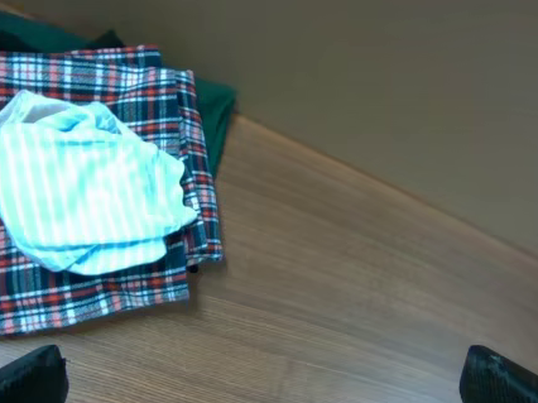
[INFO] hand lateral shift for the garment at (77, 182): left 15 centimetres
[INFO] distance, fingertips to the plaid cloth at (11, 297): 32 centimetres
